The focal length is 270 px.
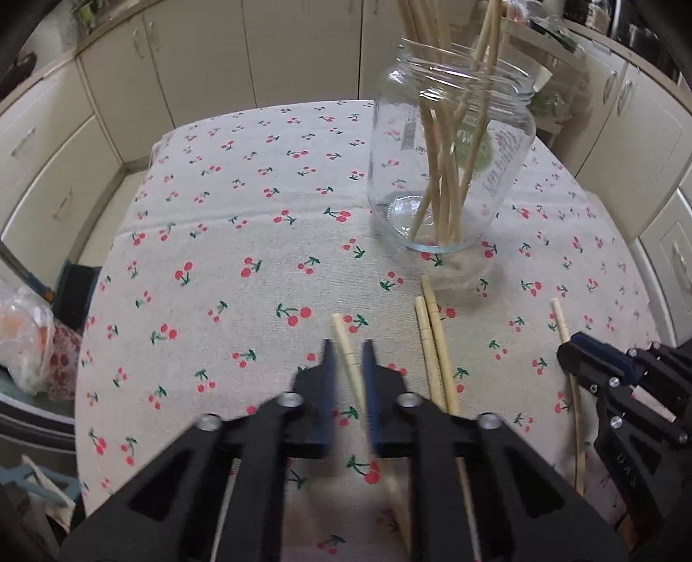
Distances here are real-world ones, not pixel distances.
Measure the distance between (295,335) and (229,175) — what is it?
153 mm

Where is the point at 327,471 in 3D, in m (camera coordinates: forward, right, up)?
(0.099, -0.008, -0.086)

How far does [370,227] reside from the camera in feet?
0.569

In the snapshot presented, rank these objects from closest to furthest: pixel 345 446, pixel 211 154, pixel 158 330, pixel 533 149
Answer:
pixel 345 446
pixel 158 330
pixel 211 154
pixel 533 149

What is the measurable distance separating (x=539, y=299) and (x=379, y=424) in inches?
5.84

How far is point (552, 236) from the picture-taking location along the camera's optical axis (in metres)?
0.177

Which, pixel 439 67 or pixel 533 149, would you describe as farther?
pixel 533 149

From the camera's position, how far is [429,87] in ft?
0.282

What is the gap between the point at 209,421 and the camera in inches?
2.40

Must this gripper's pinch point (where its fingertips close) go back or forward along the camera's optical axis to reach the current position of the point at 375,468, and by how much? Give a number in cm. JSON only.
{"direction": "back", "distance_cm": 3.0}

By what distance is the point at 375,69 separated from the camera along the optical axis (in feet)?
2.255

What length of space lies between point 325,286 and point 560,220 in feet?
0.749

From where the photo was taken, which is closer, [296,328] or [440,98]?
[440,98]

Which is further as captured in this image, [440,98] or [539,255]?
[539,255]

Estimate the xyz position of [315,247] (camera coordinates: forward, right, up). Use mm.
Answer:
(164, -18, 21)

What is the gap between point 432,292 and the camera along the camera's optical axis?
145 mm

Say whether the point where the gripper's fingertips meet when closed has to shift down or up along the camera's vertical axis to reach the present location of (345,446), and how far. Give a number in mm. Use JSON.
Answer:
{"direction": "down", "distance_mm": 41}

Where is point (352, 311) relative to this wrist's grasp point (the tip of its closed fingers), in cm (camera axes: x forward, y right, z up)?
(1.2, 0.5, 1.9)

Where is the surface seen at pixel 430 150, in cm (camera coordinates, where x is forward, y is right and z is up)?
(11.5, 4.2, 6.5)

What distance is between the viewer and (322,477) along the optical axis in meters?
0.097

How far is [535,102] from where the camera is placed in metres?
0.507

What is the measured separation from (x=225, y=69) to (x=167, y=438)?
1.023m

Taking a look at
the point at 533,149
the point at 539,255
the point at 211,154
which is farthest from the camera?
the point at 533,149

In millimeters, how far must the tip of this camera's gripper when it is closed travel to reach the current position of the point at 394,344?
26

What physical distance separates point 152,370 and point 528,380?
215mm

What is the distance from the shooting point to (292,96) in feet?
2.536

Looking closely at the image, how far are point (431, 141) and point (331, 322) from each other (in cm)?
10.5
